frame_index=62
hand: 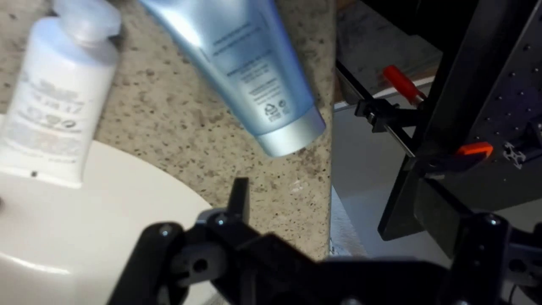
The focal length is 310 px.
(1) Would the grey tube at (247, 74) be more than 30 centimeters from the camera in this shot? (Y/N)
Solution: N
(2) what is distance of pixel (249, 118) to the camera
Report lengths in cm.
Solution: around 16.8 centimeters
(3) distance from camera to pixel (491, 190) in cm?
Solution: around 45.6 centimeters
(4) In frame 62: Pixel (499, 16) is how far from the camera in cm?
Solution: around 24.8 centimeters
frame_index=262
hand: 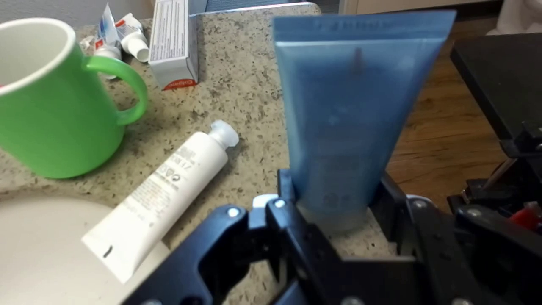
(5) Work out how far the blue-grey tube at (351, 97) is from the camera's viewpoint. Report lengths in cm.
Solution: around 10.6 centimeters
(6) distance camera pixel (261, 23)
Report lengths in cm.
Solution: around 34.1 centimeters
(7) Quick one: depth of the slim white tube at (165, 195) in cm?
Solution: around 18.7 centimeters
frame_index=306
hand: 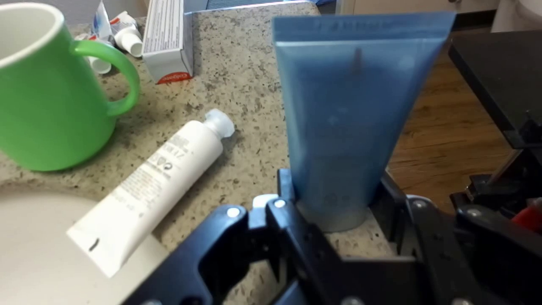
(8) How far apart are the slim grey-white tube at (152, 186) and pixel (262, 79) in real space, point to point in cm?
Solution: around 13.8 centimeters
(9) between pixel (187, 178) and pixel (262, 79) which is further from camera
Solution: pixel (262, 79)
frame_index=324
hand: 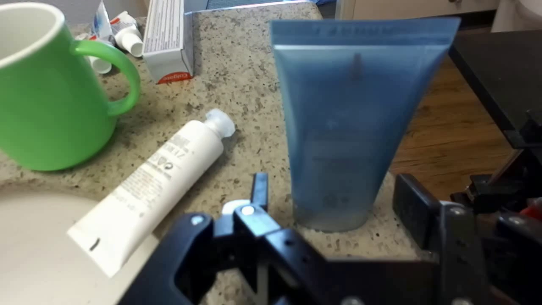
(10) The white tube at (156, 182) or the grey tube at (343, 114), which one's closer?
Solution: the grey tube
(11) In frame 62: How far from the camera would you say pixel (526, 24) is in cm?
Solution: around 24.5 centimeters
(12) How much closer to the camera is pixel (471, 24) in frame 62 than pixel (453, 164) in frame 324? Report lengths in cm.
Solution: 104.5 centimeters
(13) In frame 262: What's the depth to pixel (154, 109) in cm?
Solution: around 26.7 centimeters
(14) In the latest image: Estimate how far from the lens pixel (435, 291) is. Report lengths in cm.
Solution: around 7.6 centimeters
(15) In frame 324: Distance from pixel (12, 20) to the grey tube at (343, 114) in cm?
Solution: around 21.6 centimeters
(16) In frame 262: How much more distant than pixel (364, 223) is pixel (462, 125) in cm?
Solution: around 121.1 centimeters
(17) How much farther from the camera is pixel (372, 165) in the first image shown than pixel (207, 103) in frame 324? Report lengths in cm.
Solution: 93.1 centimeters
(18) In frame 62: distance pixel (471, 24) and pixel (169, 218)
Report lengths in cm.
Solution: around 28.8 centimeters
